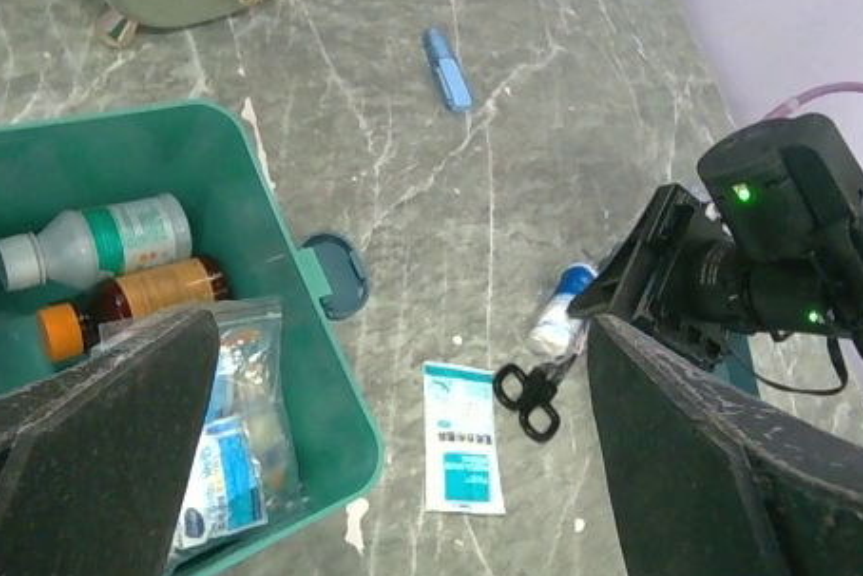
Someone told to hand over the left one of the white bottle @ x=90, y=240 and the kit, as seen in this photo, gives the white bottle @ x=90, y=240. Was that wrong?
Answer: no
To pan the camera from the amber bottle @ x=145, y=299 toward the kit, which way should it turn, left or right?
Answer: right
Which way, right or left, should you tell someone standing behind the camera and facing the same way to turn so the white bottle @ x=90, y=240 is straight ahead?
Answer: left
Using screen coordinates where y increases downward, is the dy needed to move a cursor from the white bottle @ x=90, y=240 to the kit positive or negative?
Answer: positive
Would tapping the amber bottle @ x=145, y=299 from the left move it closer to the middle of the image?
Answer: yes
